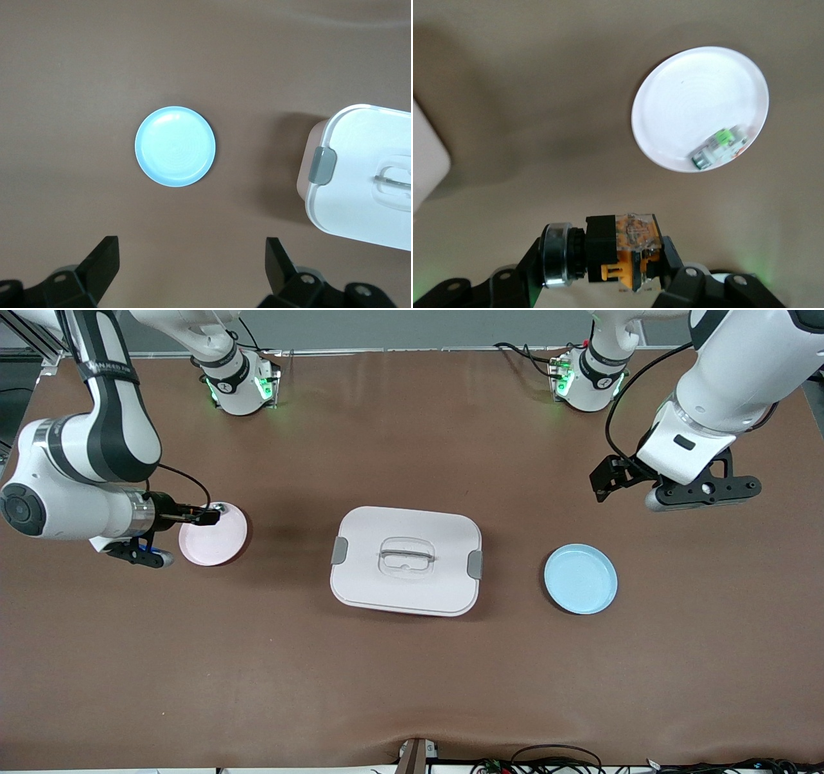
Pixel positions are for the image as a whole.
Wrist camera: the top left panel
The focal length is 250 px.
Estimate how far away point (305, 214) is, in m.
0.598
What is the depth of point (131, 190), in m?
0.602
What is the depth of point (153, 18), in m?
0.550
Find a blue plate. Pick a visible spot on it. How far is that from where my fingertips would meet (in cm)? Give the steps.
Where the fingertips would meet: pixel (192, 250), depth: about 16.4 cm
Blue plate: pixel (175, 146), depth: about 57.9 cm
Ahead = object depth - fingertip depth = 57.9 - 16.4 = 41.5 cm
Right of the fingertips: about -6.5 cm
Down from the fingertips: about -8.6 cm
Straight-line distance = sqrt(ahead^2 + right^2 + down^2) = sqrt(41.5^2 + (-6.5)^2 + (-8.6)^2) = 42.9 cm
